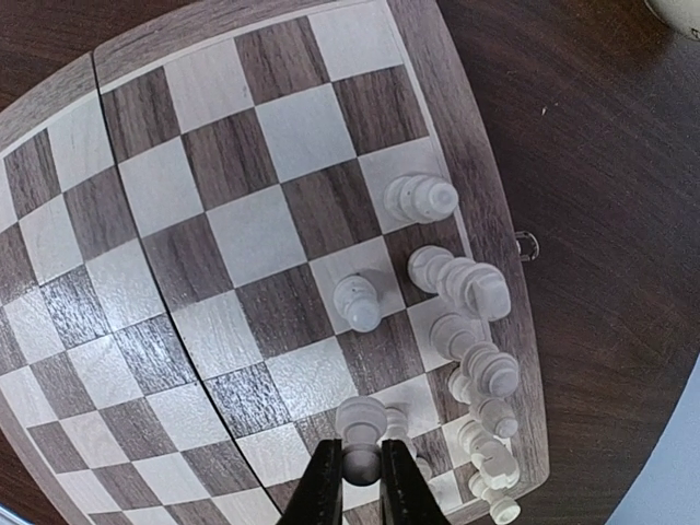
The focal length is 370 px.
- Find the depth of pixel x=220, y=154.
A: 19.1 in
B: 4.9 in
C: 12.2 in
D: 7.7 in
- B
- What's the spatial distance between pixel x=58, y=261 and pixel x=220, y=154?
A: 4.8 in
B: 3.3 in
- B
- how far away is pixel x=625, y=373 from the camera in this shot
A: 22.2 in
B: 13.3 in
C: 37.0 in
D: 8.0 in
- D
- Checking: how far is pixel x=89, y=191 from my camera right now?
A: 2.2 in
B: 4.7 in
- B
